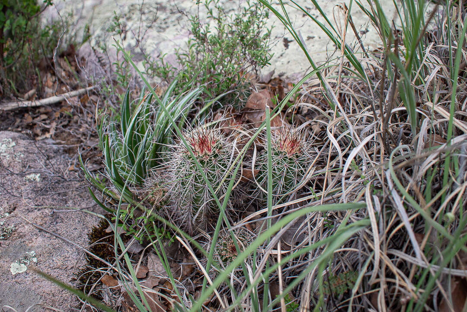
<question>From this vantage point, how far off is the brown dead leaf at (260, 109)?</question>
<answer>571 millimeters</answer>
<question>From this vantage point, how far off is the grey lichen patch at (23, 263)?</question>
<answer>489 millimeters</answer>
<question>From this vantage point, how far off is the spot at pixel (166, 145)?</question>
<answer>552 millimeters</answer>
<question>From this vantage point, how far off is the dry plant stem at (66, 241)?</question>
<answer>525 millimeters</answer>
<question>From this vantage point, how far off is the spot at pixel (19, 142)?</question>
<answer>657 millimeters</answer>
<question>From this vantage point, how far off is the spot at pixel (20, 103)?</question>
<answer>755 millimeters</answer>
